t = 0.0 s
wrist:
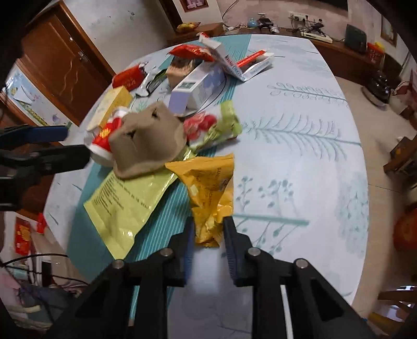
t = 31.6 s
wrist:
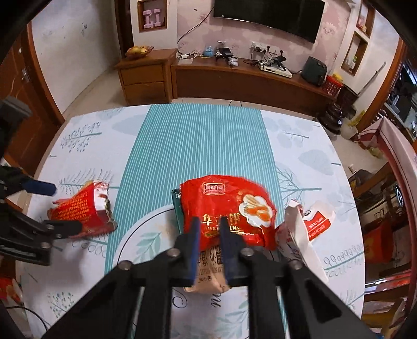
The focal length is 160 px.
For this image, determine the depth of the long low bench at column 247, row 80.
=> 119.5 centimetres
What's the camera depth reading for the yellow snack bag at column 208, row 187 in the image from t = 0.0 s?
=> 12.6 centimetres
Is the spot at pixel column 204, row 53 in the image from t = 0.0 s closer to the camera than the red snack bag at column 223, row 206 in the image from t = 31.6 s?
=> Nope
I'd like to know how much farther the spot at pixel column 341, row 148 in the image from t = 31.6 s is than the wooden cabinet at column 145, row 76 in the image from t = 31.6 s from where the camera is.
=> 21.3 centimetres
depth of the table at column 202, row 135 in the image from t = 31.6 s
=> 25.2 centimetres
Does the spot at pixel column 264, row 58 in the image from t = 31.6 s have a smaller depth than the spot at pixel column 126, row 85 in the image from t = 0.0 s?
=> Nope
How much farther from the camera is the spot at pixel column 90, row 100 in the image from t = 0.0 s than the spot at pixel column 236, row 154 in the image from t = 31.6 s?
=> 126.1 centimetres
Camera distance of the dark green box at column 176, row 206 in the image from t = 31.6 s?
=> 15.3 centimetres
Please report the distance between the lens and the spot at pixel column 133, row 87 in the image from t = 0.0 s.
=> 30.4 centimetres
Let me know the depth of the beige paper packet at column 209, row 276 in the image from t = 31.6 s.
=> 12.4 centimetres
